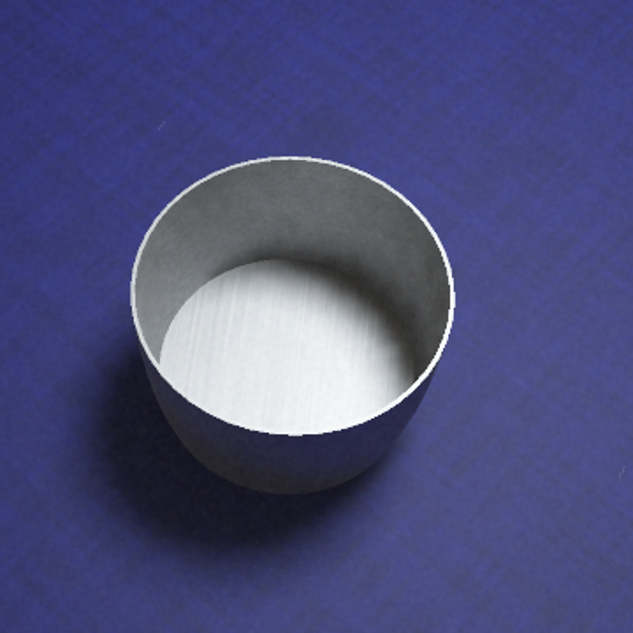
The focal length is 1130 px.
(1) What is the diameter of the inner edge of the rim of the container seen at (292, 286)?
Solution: 0.10 m
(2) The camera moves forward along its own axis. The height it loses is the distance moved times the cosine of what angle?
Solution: 30°
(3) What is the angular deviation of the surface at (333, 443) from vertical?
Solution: 1°
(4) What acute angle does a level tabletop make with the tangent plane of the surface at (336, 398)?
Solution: 0°
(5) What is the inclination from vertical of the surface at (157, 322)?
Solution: 7°
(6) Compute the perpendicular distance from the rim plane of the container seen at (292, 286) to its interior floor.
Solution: 0.05 m
